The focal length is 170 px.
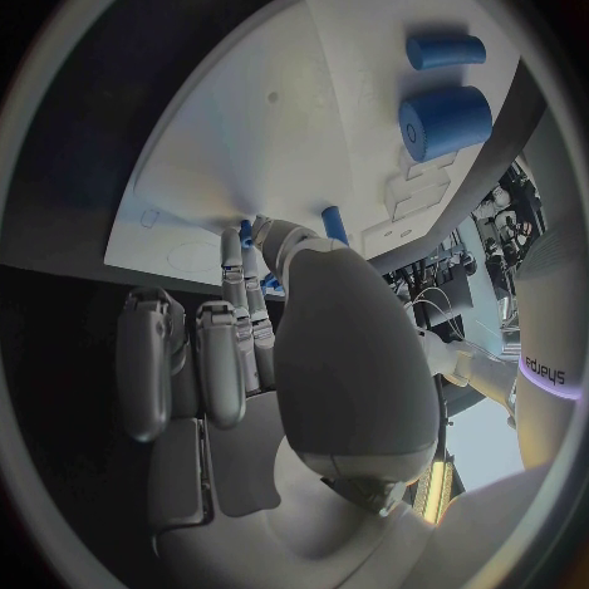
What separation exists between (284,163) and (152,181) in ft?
0.276

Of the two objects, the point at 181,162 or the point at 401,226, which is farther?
the point at 401,226

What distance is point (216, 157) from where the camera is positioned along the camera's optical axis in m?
0.077

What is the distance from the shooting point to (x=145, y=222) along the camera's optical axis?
0.099 m

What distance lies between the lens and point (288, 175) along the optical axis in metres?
0.105

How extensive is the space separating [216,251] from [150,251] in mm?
72

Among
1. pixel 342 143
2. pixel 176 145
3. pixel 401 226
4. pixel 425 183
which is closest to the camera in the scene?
pixel 176 145

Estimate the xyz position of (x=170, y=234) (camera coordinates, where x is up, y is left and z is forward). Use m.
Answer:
(0.043, 0.110, 0.123)

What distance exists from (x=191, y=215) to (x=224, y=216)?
1.02 inches

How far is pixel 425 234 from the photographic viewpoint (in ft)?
1.021

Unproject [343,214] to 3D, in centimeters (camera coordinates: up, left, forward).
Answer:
(7.0, -5.4, 17.3)

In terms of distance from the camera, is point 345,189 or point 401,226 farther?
point 401,226

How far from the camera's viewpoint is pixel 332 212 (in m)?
0.138

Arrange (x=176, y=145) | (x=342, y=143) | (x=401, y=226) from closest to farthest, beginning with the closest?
(x=176, y=145), (x=342, y=143), (x=401, y=226)

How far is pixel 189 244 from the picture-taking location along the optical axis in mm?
146

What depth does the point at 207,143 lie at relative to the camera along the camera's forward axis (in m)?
0.068

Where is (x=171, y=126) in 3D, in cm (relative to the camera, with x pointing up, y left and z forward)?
(6.4, 5.8, 5.2)

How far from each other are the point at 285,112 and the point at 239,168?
0.127 ft

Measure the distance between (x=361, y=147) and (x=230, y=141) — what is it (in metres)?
0.088

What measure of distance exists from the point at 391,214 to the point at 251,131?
157 millimetres

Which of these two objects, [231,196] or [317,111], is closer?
[317,111]

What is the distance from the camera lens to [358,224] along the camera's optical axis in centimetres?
20.2

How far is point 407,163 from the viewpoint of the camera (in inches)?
4.11
